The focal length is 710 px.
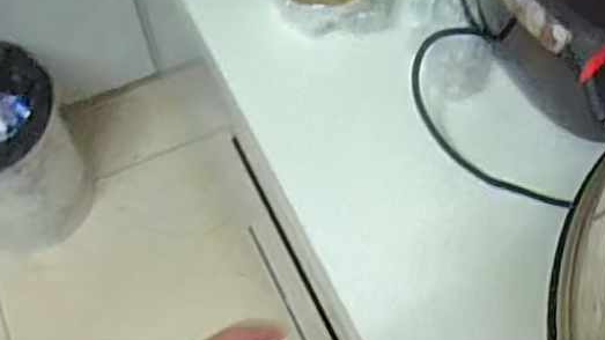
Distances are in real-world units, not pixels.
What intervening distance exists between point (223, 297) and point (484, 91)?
1026mm

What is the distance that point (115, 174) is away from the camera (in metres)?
1.580

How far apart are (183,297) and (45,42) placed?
602 millimetres

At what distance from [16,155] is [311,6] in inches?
29.99

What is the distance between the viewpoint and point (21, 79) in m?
1.270

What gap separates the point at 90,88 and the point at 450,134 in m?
1.115

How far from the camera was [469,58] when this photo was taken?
65.2 centimetres

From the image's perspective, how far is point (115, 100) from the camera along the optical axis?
1.617 meters

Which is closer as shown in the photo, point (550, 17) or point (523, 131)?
point (550, 17)

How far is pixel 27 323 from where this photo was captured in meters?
1.537

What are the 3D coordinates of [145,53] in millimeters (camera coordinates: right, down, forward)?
(-346, -258, 1596)

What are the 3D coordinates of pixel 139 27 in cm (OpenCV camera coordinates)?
(-35.1, -31.0, 155.8)

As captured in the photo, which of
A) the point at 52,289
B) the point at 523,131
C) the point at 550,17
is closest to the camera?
the point at 550,17

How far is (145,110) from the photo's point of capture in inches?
62.68

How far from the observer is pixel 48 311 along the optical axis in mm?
1548

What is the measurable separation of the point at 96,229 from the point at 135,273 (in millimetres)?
126

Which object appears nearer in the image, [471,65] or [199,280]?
[471,65]

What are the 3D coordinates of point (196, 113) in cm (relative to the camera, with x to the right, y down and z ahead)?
(-22.9, -12.3, 156.4)

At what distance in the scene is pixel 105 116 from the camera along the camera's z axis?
1.620 m

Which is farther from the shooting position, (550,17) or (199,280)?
(199,280)

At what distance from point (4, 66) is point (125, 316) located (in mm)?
581

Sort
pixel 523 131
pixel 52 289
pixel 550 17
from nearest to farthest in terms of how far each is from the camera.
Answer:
pixel 550 17
pixel 523 131
pixel 52 289

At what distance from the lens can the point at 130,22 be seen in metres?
1.541
